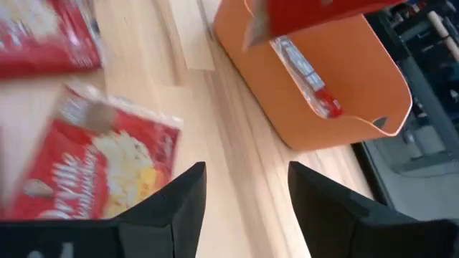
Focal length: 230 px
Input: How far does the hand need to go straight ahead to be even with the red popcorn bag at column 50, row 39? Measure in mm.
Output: Measured along the approach axis, the fingertips are short of the red popcorn bag at column 50, row 39 by 111 mm.
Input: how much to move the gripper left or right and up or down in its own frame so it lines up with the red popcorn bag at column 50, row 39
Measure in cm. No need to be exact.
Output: To center the red popcorn bag at column 50, row 39 on the tool axis, the gripper moves 16 cm left and 6 cm up.
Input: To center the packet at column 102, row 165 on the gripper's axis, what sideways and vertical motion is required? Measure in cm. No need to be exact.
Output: To line the gripper up with the packet at column 102, row 165 in its own frame, it should move 11 cm left and 3 cm down.
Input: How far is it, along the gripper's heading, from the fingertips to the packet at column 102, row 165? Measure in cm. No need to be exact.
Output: Moving straight along its axis, the tool tip reaches the level of the packet at column 102, row 165 after 6 cm.
